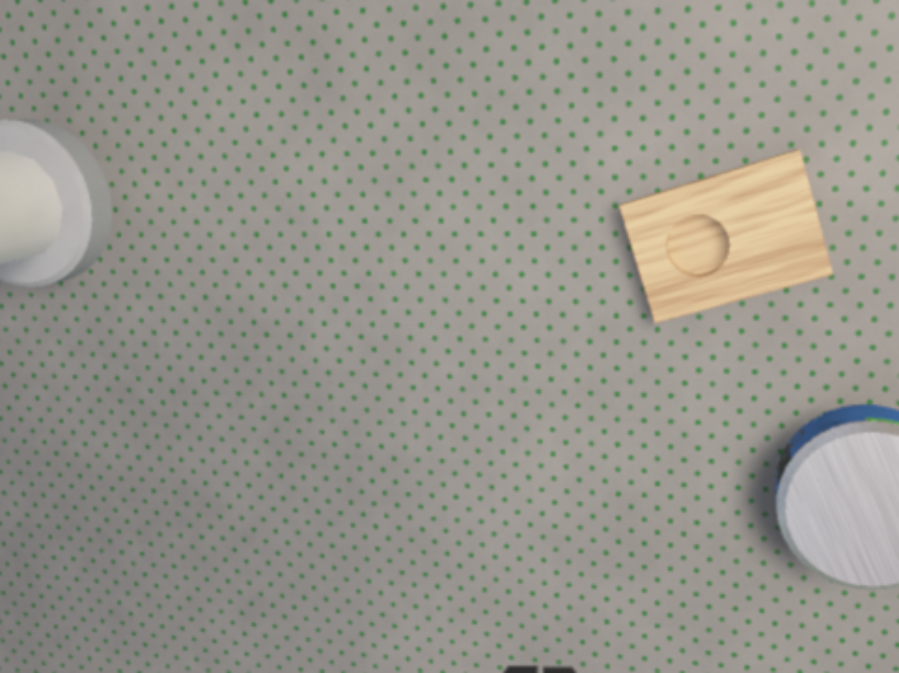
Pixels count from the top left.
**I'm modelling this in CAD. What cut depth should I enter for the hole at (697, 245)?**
8 mm

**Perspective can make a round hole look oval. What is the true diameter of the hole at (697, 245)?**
30 mm

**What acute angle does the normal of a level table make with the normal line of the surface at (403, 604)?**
0°

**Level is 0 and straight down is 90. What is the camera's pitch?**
68°

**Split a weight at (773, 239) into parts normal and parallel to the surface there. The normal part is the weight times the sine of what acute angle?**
90°

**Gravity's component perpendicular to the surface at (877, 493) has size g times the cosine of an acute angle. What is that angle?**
0°

